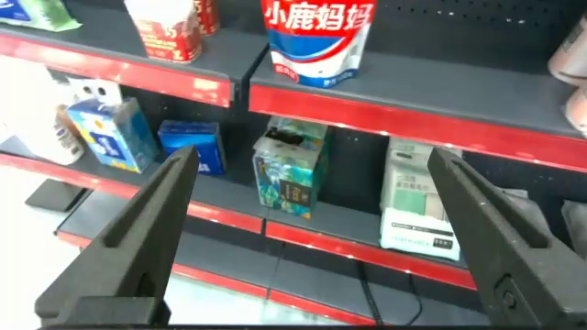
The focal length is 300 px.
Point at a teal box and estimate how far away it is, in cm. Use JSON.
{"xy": [113, 126], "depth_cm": 66.5}
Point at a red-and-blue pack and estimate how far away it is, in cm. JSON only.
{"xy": [316, 27], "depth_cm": 37.5}
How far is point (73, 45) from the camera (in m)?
0.47
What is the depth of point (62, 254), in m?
1.11
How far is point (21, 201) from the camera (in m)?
1.24
